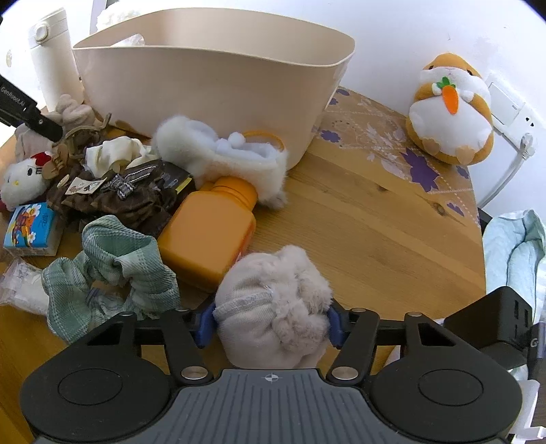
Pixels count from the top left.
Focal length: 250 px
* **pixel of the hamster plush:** 450,109
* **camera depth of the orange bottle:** 150 millimetres
